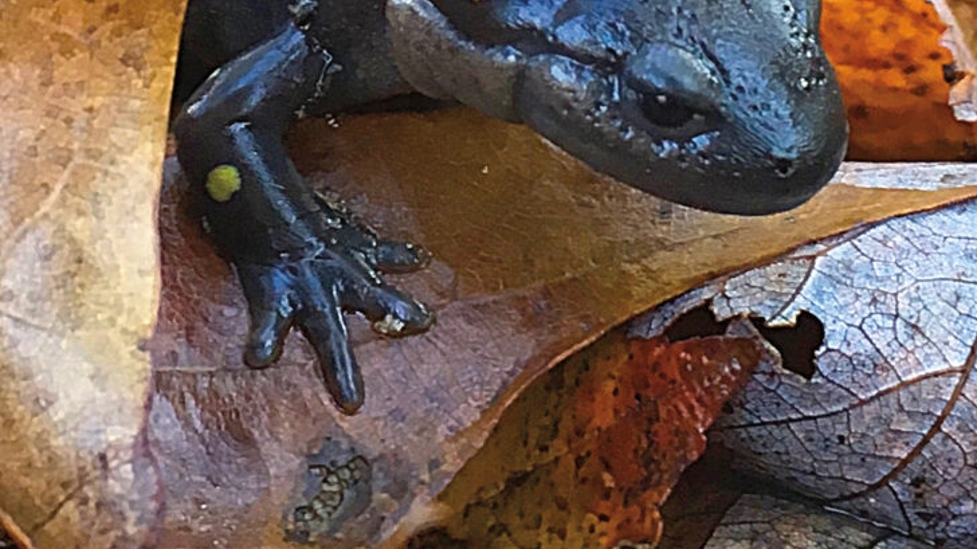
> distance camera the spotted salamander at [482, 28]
137 mm.
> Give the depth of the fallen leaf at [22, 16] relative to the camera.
112 mm.
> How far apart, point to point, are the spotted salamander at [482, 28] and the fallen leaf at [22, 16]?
34 mm.
